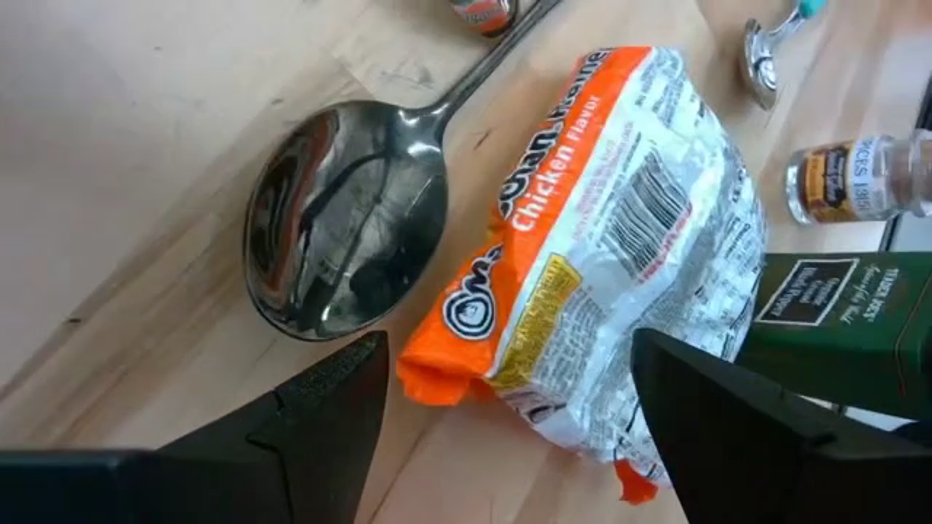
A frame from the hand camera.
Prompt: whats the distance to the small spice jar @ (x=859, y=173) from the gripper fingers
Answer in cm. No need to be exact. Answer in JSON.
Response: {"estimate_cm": 21}

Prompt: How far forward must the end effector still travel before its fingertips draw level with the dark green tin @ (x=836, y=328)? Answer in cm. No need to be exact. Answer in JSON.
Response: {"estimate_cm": 4}

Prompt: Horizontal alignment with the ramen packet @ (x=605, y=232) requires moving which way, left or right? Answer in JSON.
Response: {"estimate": "right"}

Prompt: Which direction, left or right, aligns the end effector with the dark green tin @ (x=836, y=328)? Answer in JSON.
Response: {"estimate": "right"}

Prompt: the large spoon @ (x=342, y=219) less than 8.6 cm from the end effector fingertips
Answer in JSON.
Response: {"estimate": true}

